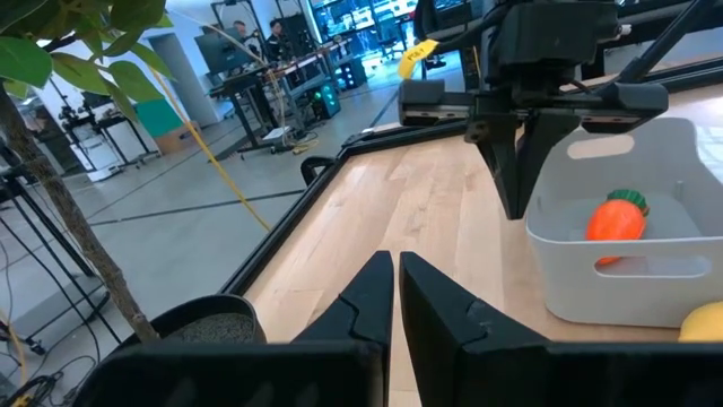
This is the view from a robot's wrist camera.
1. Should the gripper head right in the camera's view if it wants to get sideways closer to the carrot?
yes
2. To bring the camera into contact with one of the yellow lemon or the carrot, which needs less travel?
the yellow lemon
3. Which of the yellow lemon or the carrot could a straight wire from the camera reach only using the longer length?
the carrot
